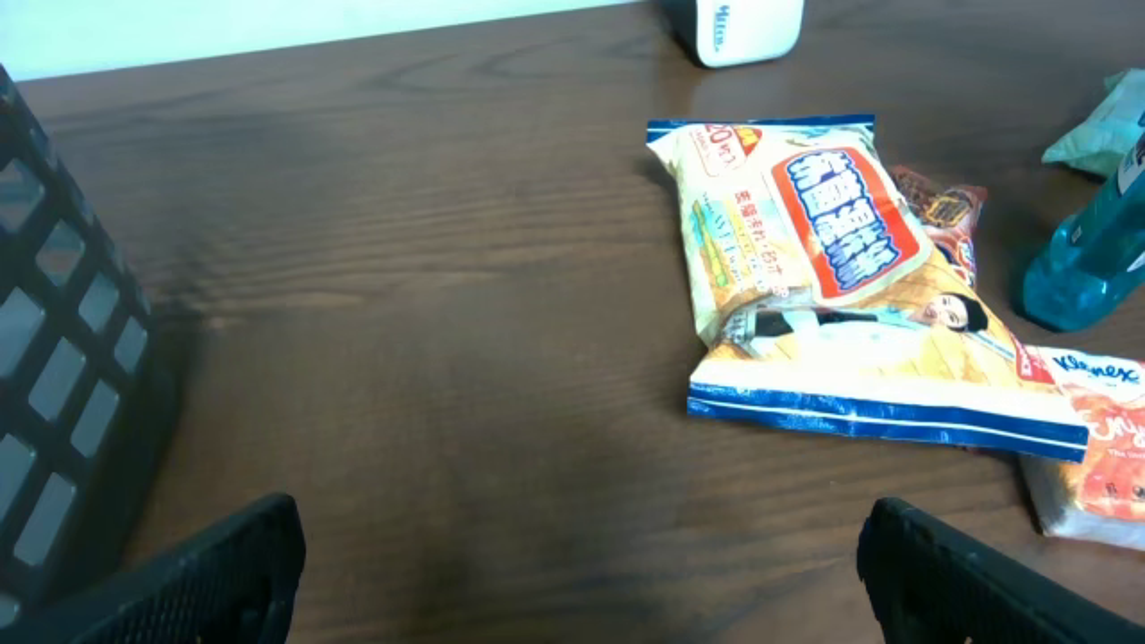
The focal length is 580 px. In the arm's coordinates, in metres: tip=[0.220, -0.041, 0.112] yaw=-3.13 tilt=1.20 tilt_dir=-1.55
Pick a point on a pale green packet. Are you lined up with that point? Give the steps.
Pale green packet: at (1092, 149)
Where the gripper would land if lowered straight down: below the picture
Error right in the picture ≈ 0.302 m
Error up in the picture ≈ 0.268 m
Picture right, in the arm's axes = (cos(yaw), sin(yaw)) = (cos(-3.13), sin(-3.13)) = (-1.000, -0.012)
Picture up, in the arm's axes = (-sin(yaw), cos(yaw)) = (0.012, -1.000)
Move = error right × picture right + error up × picture up = 0.302 × (-1.000, -0.012) + 0.268 × (0.012, -1.000) = (-0.299, -0.272) m
New position = tip + move = (0.220, -0.041) + (-0.299, -0.272) = (-0.079, -0.313) m
Length of the move = √((-0.299)² + (-0.272)²) = 0.404 m
Lined up (within 0.02 m)? 0.404 ≥ 0.02, so no
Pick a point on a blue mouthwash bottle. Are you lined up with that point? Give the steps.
Blue mouthwash bottle: at (1086, 269)
Where the gripper would land if lowered straight down: below the picture
Error right in the picture ≈ 0.230 m
Error up in the picture ≈ 0.156 m
Picture right, in the arm's axes = (cos(yaw), sin(yaw)) = (cos(-3.13), sin(-3.13)) = (-1.000, -0.012)
Picture up, in the arm's axes = (-sin(yaw), cos(yaw)) = (0.012, -1.000)
Move = error right × picture right + error up × picture up = 0.230 × (-1.000, -0.012) + 0.156 × (0.012, -1.000) = (-0.228, -0.159) m
New position = tip + move = (0.220, -0.041) + (-0.228, -0.159) = (-0.008, -0.200) m
Length of the move = √((-0.228)² + (-0.159)²) = 0.278 m
Lined up (within 0.02 m)? 0.278 ≥ 0.02, so no
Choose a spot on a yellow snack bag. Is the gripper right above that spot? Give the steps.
Yellow snack bag: at (865, 349)
Where the gripper would land if lowered straight down: below the picture
Error right in the picture ≈ 0.101 m
Error up in the picture ≈ 0.093 m
Picture right, in the arm's axes = (cos(yaw), sin(yaw)) = (cos(-3.13), sin(-3.13)) = (-1.000, -0.012)
Picture up, in the arm's axes = (-sin(yaw), cos(yaw)) = (0.012, -1.000)
Move = error right × picture right + error up × picture up = 0.101 × (-1.000, -0.012) + 0.093 × (0.012, -1.000) = (-0.100, -0.094) m
New position = tip + move = (0.220, -0.041) + (-0.100, -0.094) = (0.120, -0.135) m
Length of the move = √((-0.100)² + (-0.094)²) = 0.137 m
Lined up (within 0.02 m)? 0.137 ≥ 0.02, so no
